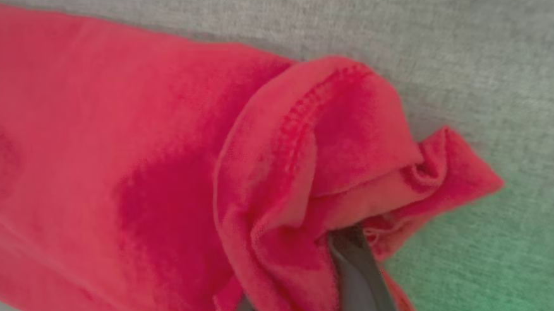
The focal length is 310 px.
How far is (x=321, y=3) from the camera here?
0.295 ft

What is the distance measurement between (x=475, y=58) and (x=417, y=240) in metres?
0.052

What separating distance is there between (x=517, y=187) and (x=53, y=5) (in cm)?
17.6

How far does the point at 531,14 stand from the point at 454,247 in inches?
2.53

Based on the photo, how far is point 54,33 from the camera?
12.3cm

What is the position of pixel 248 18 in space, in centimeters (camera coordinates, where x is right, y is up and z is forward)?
(-0.9, 4.3, 9.8)

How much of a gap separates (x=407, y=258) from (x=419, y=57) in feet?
0.185

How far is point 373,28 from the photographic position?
8.5cm

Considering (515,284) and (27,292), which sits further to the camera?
(27,292)

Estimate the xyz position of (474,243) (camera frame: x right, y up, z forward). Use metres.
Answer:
(0.053, -0.024, 0.079)

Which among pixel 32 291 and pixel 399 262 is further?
pixel 32 291

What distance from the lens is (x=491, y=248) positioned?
7.7cm

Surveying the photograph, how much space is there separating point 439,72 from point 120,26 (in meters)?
0.108

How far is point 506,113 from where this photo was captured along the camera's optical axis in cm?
7.4

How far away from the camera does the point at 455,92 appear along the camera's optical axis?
0.078 meters

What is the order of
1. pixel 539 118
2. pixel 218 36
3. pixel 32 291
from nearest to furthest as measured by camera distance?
pixel 539 118, pixel 218 36, pixel 32 291

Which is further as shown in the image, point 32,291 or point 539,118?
point 32,291

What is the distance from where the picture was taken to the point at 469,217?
0.259 ft

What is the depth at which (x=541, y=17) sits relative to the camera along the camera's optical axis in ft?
0.228

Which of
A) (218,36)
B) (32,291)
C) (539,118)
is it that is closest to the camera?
(539,118)

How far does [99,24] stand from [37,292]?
119mm

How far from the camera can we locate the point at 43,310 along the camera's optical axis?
148 mm

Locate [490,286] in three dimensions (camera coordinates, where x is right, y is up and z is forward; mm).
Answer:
(57, -36, 78)
